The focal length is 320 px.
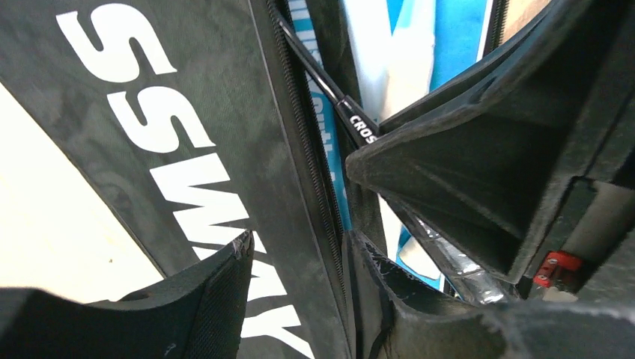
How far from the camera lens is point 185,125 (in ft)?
0.572

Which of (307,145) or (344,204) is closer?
(307,145)

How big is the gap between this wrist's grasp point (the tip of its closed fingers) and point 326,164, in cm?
4.9

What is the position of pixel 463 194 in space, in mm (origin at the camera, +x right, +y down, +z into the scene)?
(48, 4, 109)

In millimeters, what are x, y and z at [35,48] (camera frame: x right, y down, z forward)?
(-154, -72, 171)

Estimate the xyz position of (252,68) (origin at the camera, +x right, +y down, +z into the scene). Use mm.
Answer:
(-33, -54, 152)

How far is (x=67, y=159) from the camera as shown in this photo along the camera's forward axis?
200mm

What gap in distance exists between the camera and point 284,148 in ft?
0.548

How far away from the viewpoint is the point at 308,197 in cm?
17.7

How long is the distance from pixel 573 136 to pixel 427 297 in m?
0.046

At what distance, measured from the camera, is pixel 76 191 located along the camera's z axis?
0.213 metres

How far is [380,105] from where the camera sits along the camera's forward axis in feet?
0.631

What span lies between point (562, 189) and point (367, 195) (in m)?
0.128

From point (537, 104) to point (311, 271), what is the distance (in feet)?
0.511

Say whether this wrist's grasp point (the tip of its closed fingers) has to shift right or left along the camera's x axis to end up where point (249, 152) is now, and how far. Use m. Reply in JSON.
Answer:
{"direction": "left", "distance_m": 0.031}

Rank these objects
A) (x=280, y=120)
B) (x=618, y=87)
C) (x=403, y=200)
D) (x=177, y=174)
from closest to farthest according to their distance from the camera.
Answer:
(x=618, y=87) → (x=403, y=200) → (x=280, y=120) → (x=177, y=174)

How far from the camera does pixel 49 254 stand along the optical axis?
0.225 metres

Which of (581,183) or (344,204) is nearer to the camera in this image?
(581,183)

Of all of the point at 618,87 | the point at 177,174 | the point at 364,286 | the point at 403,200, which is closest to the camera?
the point at 618,87

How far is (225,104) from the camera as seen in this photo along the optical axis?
0.164 meters

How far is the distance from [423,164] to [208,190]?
12.6 cm

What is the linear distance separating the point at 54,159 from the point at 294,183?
162 mm

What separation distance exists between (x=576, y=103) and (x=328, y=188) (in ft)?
0.429

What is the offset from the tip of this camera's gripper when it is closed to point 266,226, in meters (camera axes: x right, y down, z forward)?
(-0.025, 0.001, 0.044)

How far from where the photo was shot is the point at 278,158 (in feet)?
0.559

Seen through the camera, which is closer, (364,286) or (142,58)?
(364,286)

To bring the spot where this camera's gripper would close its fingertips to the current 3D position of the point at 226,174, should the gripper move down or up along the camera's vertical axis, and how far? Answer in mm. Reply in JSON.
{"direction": "up", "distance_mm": 30}
